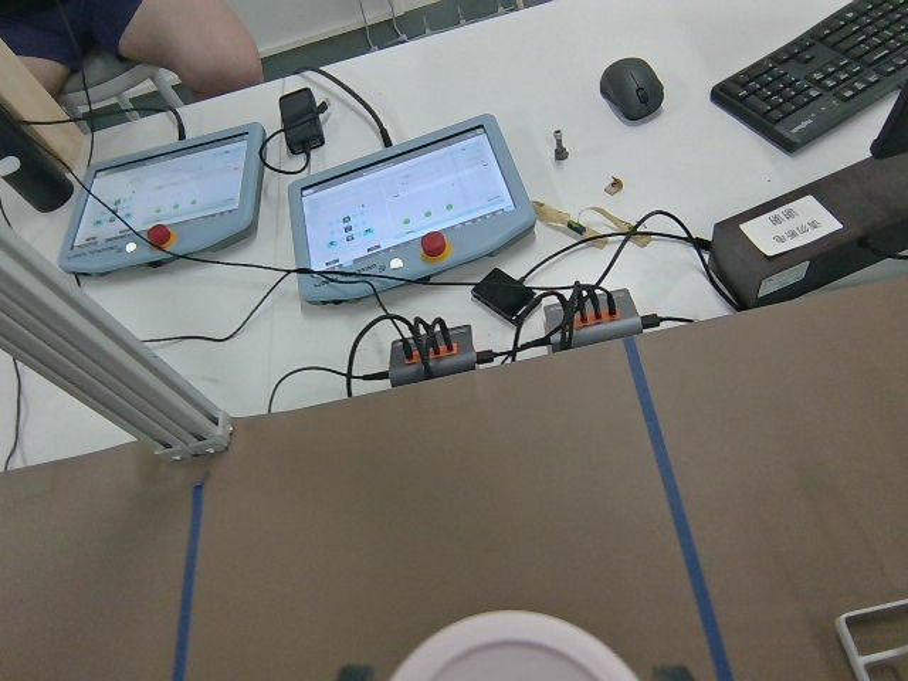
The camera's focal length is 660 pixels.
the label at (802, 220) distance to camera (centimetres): 64.3
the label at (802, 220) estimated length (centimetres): 7.9
